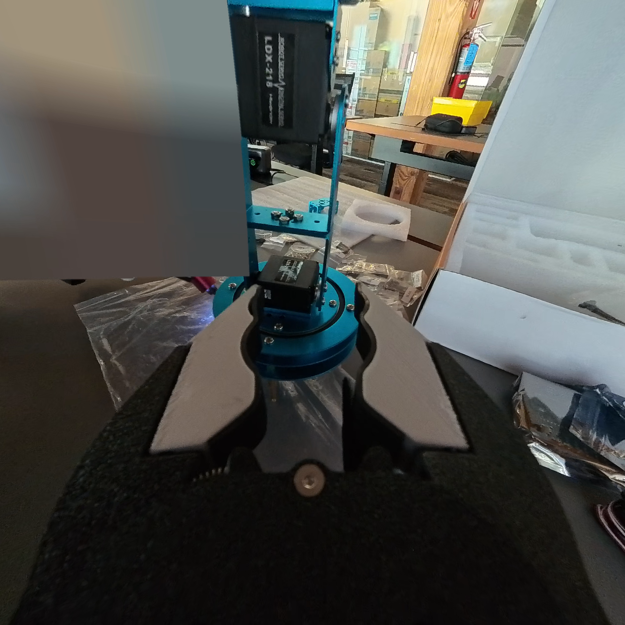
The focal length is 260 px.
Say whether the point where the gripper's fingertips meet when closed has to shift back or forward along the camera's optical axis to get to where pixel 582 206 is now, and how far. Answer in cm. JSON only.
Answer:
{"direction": "forward", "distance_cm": 21.9}

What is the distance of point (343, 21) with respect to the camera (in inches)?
140.48

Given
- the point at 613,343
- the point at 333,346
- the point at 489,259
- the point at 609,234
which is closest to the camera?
the point at 333,346

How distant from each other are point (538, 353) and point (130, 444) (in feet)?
0.99

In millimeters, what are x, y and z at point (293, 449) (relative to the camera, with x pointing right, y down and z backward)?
(-15, 104, -199)

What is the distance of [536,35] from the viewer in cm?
25.7

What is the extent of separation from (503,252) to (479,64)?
391.4 centimetres

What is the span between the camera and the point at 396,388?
0.247ft

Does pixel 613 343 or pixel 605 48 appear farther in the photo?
pixel 605 48

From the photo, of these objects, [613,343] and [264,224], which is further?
[613,343]

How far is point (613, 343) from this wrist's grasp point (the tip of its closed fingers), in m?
0.24

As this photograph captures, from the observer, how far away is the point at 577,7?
23.8 centimetres

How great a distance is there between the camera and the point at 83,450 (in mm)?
191

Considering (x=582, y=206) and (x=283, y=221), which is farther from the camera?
(x=582, y=206)

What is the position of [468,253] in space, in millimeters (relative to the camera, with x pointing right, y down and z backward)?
(184, -70, -309)

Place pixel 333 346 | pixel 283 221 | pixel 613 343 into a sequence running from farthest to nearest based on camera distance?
pixel 613 343 → pixel 333 346 → pixel 283 221

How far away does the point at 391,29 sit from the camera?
330.9 centimetres

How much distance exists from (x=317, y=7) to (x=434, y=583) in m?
0.16

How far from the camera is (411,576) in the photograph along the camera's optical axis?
0.04 m

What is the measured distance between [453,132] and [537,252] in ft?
3.49

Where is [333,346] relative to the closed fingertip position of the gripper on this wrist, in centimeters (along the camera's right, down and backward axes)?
(1.5, 3.8, -2.7)

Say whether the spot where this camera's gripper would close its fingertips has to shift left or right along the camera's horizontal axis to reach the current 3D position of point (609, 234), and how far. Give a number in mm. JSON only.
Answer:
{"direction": "right", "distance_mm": 417}

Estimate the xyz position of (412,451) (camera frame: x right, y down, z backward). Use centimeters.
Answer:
(2.4, 3.3, -6.2)

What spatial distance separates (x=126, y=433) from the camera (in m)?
0.06

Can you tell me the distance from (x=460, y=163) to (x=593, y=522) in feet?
4.07

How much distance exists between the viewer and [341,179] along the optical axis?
3.36 metres

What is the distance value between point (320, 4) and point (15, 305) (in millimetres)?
410
